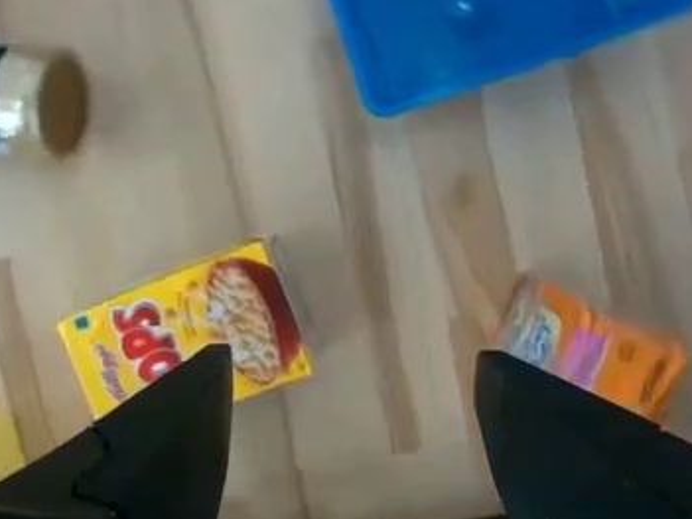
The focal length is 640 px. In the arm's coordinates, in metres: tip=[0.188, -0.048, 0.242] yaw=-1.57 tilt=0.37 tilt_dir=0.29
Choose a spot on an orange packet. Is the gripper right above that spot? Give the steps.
Orange packet: pixel (590, 350)
Going straight down, the gripper lands at: (367, 299)
Gap right in the picture ≈ 0.079 m
Gap up in the picture ≈ -0.012 m
Picture right, in the arm's axes = (cos(yaw), sin(yaw)) = (cos(-1.57), sin(-1.57)) = (0.001, -1.000)
Picture up, in the arm's axes = (-sin(yaw), cos(yaw)) = (1.000, 0.001)
Move = gap right · picture right + gap up · picture up = 0.079 · (0.001, -1.000) + (-0.012) · (1.000, 0.001) = (-0.012, -0.079) m
New position = tip + move = (0.188, -0.048) + (-0.012, -0.079) = (0.176, -0.127) m
Distance to move = √((-0.012)² + (-0.079)²) = 0.080 m
Lined up (within 0.02 m)? 0.080 ≥ 0.02, so no
